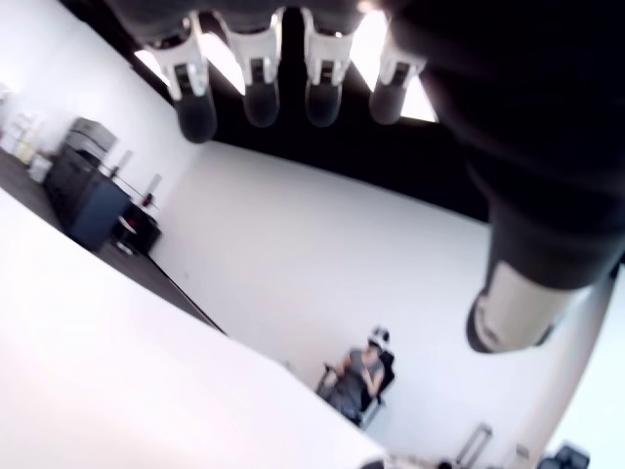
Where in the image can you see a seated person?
(360, 376)

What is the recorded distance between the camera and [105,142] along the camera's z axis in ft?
14.249
